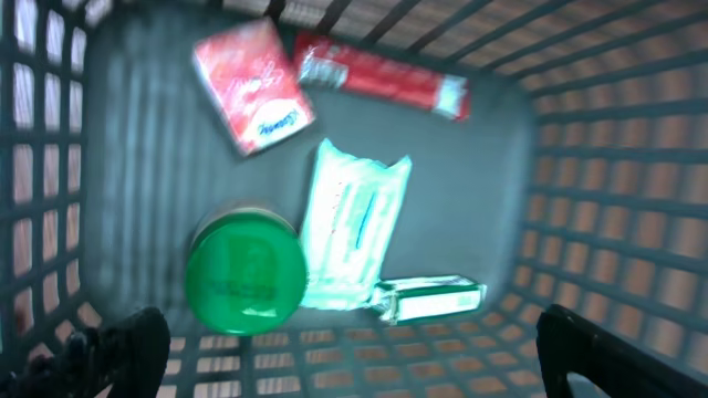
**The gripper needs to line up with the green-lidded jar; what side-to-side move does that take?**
Left by 5.6 centimetres

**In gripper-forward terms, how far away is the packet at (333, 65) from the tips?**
20.8 centimetres

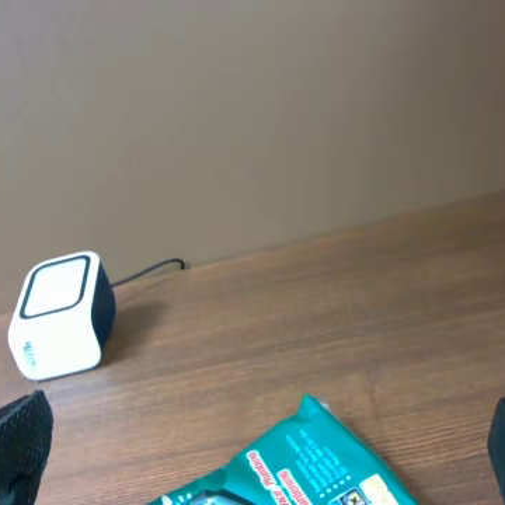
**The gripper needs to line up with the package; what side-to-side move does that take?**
Right by 2.1 centimetres

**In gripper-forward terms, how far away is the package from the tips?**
12.0 centimetres

